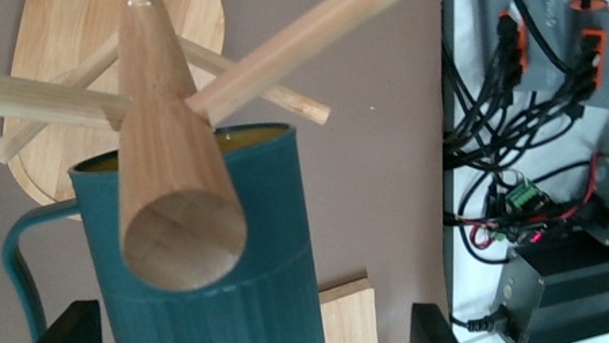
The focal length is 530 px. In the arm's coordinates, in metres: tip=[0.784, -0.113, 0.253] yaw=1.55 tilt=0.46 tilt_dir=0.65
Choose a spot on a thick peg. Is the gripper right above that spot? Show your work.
Thick peg: at (171, 171)
Where the gripper would land: (255, 332)
Gap right in the picture ≈ -0.021 m
Gap up in the picture ≈ 0.077 m
Picture right, in the arm's axes = (cos(yaw), sin(yaw)) = (cos(1.55), sin(1.55)) = (0.021, 1.000)
Picture up, in the arm's axes = (-sin(yaw), cos(yaw)) = (-1.000, 0.021)
Move = gap right * picture right + gap up * picture up = -0.021 * (0.021, 1.000) + 0.077 * (-1.000, 0.021) = (-0.077, -0.019) m
Goal = tip + move = (0.784, -0.113) + (-0.077, -0.019) = (0.707, -0.132) m
Distance to move = sqrt((-0.077)^2 + (-0.019)^2) = 0.079 m
Lined up (within 0.02 m)? 0.079 >= 0.02, so no
